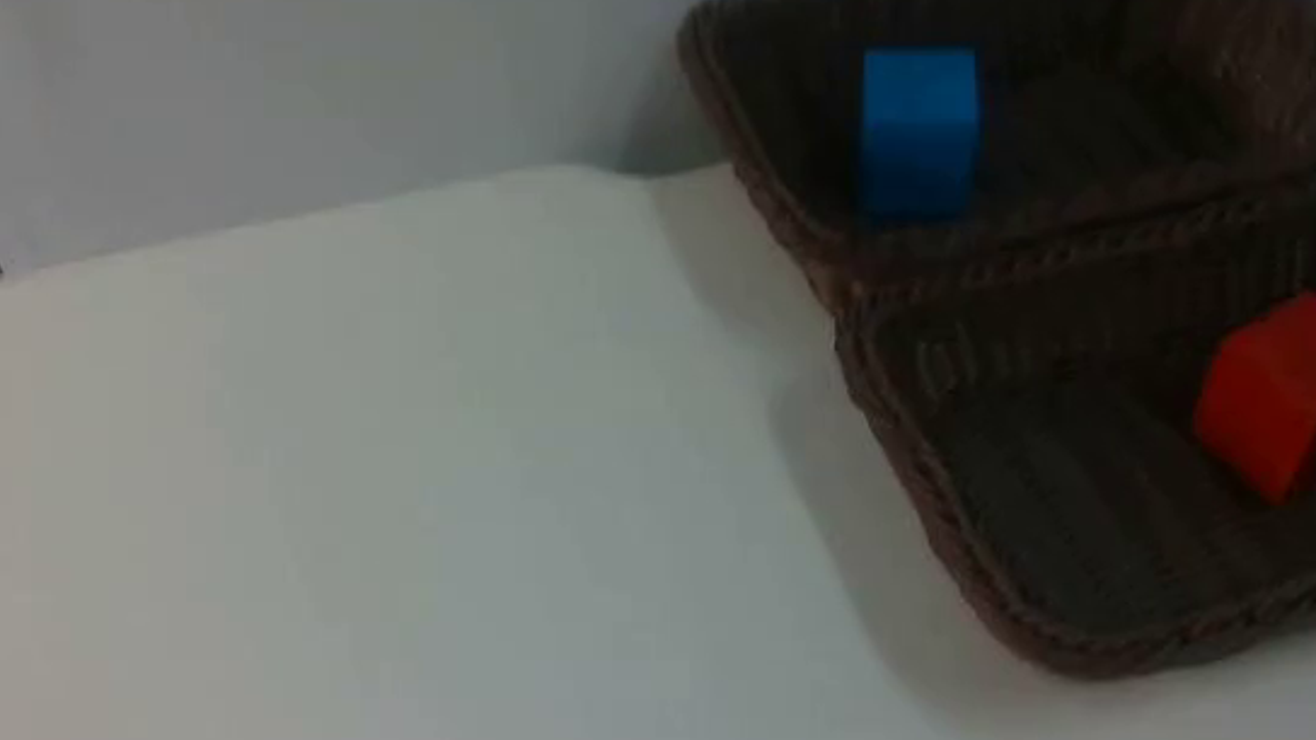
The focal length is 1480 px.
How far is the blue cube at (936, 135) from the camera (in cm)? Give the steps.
Real span ≈ 4.9 cm
Edges: (862, 135), (978, 135)
Span in the image = 978 − 862 = 116 px
Distance from the camera = focal length × real span / span in the image = 1480 × 4.9 / 116 = 62.5 cm
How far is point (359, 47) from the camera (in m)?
0.664
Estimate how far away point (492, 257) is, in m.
0.700
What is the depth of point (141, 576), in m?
0.590
